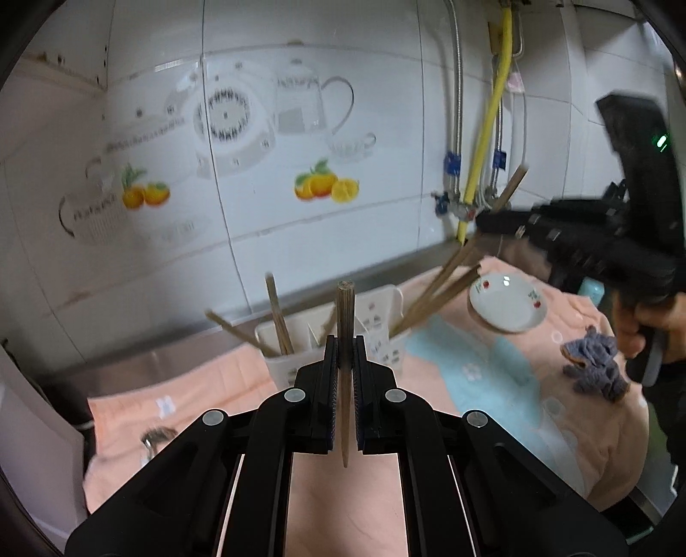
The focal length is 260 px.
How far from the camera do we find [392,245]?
0.47m

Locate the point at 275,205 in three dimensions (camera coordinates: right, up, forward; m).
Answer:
(-0.094, 0.095, 0.332)

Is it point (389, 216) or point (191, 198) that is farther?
point (389, 216)

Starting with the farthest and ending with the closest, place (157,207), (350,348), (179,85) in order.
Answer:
(157,207) > (179,85) > (350,348)

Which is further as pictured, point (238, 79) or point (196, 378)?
point (196, 378)

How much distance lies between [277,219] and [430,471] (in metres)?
0.34

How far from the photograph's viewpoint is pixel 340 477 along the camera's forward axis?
0.859 feet

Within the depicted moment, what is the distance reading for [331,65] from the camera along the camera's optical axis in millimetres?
265

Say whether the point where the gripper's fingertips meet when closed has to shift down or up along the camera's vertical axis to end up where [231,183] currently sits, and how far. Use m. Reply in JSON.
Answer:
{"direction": "up", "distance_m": 0.150}

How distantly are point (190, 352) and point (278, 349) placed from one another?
14.6 cm

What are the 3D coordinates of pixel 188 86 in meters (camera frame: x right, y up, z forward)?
(-0.179, 0.217, 0.200)

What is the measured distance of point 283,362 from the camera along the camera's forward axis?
26.8cm

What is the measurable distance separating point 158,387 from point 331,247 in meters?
0.37

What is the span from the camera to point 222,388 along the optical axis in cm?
34.4

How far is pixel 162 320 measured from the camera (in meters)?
0.32

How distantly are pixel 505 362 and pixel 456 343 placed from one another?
0.10 m

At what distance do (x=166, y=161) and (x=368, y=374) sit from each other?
31.0 cm

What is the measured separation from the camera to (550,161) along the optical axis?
42.9 centimetres

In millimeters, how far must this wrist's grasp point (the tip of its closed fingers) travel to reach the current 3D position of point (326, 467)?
256

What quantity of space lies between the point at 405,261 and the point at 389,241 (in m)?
0.05

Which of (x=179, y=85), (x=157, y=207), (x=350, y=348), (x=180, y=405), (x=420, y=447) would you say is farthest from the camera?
(x=180, y=405)

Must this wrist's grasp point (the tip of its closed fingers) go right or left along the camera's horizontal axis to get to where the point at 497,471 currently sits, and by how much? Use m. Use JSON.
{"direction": "right", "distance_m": 0.038}

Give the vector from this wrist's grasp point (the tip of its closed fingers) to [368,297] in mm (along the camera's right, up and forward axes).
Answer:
(31, 7, 227)

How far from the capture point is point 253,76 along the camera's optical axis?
23.2 cm

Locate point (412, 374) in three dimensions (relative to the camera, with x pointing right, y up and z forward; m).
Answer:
(0.108, -0.159, 0.399)

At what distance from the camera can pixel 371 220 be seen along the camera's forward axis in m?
0.42
